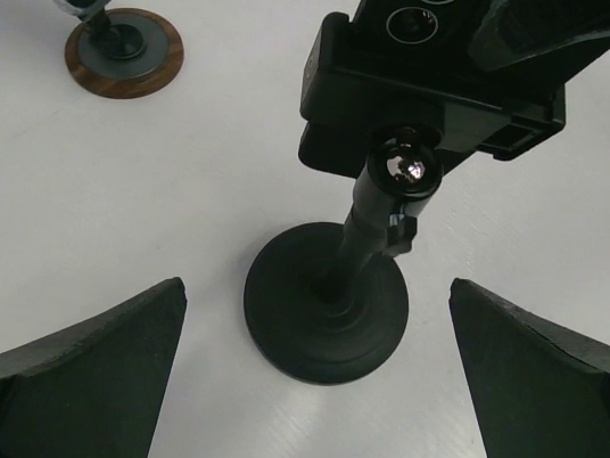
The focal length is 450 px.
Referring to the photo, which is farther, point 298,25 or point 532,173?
point 298,25

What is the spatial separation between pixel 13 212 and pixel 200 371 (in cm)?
17.3

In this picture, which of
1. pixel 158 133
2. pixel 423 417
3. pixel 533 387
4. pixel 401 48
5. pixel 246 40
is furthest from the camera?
pixel 246 40

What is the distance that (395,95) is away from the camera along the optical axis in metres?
0.145

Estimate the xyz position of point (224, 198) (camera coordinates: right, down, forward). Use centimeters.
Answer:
(-5.9, -2.2, 33.3)

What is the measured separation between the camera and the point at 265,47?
39.7 centimetres

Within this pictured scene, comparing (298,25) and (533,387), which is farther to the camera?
(298,25)

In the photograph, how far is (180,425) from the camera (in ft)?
0.884

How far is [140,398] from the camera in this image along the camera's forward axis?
0.382 feet

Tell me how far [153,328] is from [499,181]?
1.050ft

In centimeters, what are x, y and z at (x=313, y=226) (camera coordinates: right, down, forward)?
(0.6, -0.2, 32.3)

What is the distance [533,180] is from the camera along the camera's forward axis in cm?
36.7

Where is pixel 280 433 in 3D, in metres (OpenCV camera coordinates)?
(-0.015, 0.126, 0.272)

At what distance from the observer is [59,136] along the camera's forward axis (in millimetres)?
342

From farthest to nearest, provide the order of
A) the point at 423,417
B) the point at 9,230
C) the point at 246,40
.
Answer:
the point at 246,40 → the point at 9,230 → the point at 423,417

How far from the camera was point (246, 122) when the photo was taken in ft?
1.191

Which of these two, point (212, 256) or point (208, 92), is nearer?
point (212, 256)

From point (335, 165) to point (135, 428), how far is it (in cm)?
14.3

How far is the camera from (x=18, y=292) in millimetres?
293

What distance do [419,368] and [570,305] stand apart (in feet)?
0.430

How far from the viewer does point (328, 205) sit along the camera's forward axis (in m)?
0.339

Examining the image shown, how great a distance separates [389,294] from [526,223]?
0.445ft

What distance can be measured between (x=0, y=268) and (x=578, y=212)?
433mm
